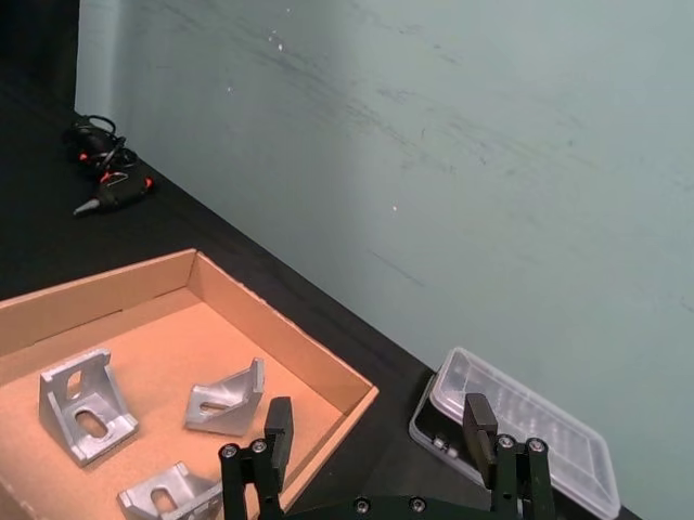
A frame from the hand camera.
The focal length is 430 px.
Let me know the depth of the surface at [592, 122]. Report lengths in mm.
Approximately 548 millimetres

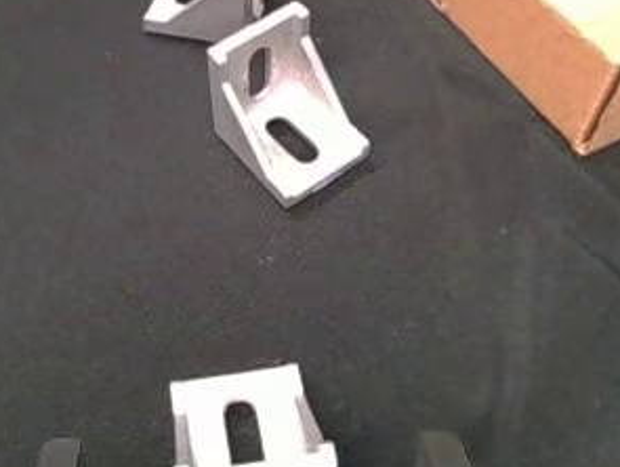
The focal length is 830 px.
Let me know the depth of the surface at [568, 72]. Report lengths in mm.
Approximately 269 millimetres

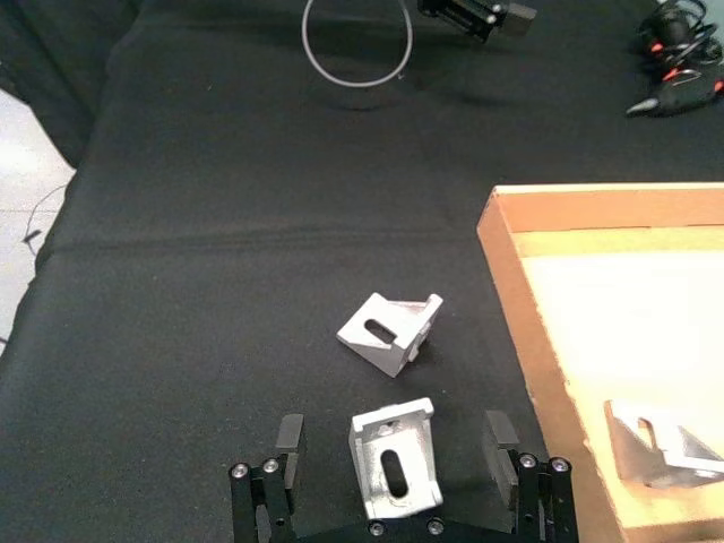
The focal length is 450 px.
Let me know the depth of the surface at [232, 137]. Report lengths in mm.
Approximately 336 millimetres

